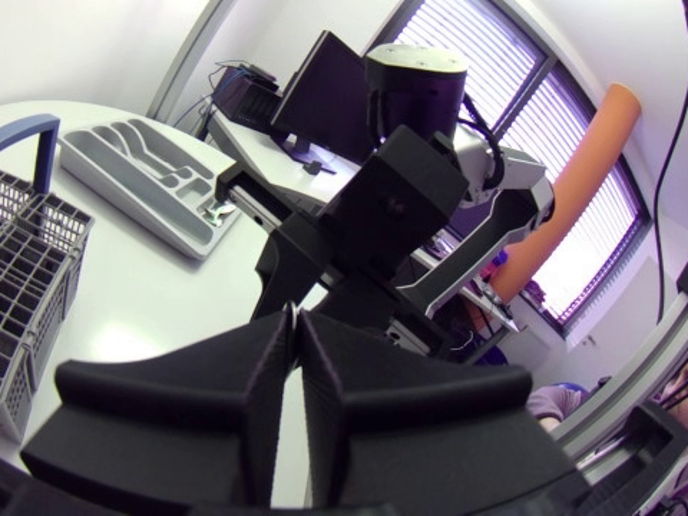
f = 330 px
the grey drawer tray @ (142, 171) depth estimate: 47.9 centimetres
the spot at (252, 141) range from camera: 122.7 centimetres
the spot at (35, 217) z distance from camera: 19.9 centimetres
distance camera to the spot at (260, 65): 186.1 centimetres
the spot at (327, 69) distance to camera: 113.2 centimetres
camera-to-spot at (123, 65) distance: 74.1 centimetres
